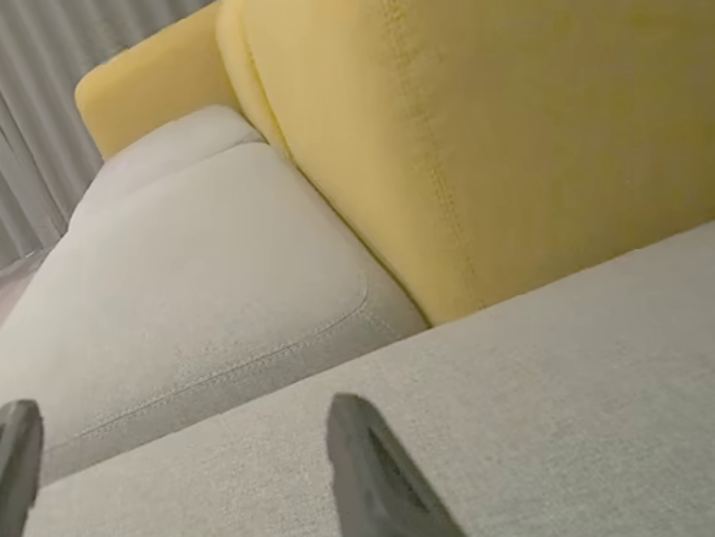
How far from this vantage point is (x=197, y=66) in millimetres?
2803

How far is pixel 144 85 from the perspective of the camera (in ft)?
9.251

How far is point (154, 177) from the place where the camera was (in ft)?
5.489

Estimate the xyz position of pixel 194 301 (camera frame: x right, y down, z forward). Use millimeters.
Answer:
(-168, 33, 736)

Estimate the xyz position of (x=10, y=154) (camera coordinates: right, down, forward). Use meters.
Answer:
(-1.801, -0.626, 3.543)

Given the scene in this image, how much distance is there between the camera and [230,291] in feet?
2.396

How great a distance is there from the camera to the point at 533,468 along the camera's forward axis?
31.7 centimetres

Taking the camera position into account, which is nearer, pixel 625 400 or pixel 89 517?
pixel 625 400

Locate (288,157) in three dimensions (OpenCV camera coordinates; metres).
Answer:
(-0.148, -0.232, 1.546)

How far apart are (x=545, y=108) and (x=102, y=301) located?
0.551 metres

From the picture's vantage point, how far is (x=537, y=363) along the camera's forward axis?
1.302ft

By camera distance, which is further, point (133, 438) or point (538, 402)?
point (133, 438)

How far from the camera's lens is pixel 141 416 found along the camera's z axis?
2.027ft

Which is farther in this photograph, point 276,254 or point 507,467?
point 276,254

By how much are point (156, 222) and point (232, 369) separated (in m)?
0.598

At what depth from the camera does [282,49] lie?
3.237 ft

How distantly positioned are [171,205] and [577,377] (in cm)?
99.6

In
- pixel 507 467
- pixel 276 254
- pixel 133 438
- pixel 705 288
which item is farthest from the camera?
pixel 276 254

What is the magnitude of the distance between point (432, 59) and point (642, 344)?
0.256 m

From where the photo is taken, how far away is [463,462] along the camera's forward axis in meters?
0.333

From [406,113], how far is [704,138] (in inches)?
8.17

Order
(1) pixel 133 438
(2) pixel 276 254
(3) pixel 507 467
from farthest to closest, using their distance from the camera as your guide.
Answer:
(2) pixel 276 254 > (1) pixel 133 438 > (3) pixel 507 467

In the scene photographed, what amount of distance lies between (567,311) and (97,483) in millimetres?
307
